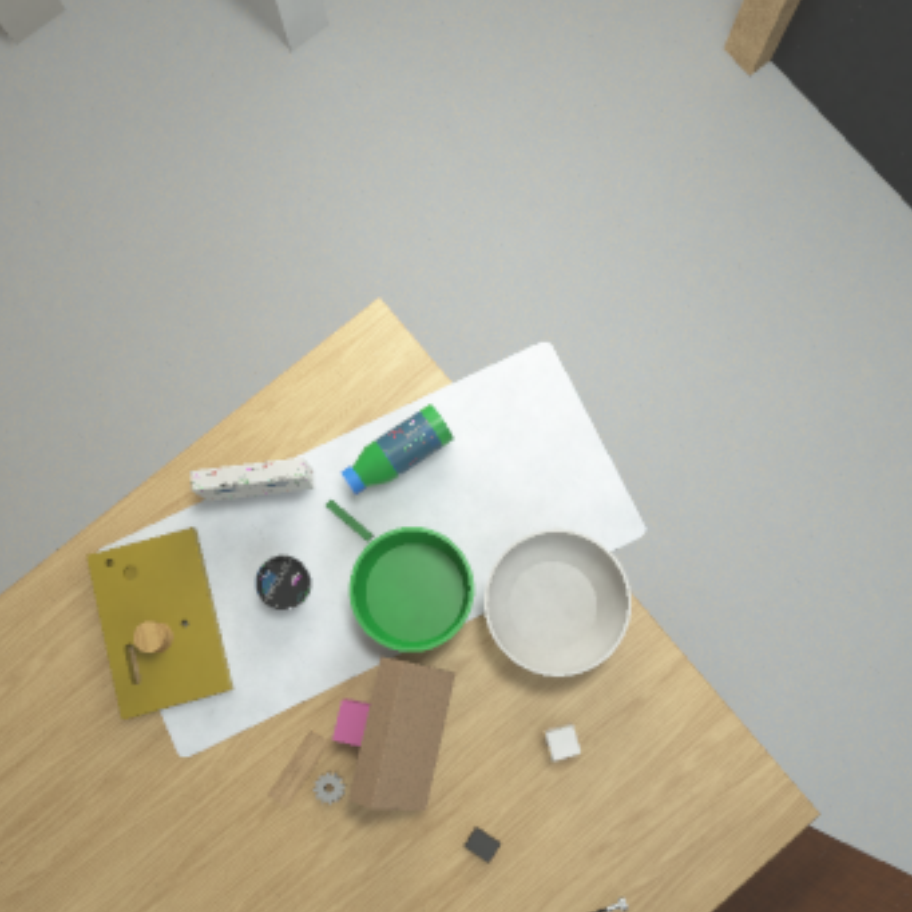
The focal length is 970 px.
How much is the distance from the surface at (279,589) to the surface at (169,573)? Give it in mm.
117
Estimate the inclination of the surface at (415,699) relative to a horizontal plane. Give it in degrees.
50
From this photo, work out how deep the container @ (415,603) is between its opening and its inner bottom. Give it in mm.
51
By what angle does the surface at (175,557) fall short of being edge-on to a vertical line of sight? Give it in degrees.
90
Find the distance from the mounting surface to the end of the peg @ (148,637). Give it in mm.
31
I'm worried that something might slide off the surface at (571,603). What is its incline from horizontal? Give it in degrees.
0
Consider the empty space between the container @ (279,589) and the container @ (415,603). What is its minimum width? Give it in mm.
47
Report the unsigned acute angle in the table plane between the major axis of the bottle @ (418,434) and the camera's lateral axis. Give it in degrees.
34
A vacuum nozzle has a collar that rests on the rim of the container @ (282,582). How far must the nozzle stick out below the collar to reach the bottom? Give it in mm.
21
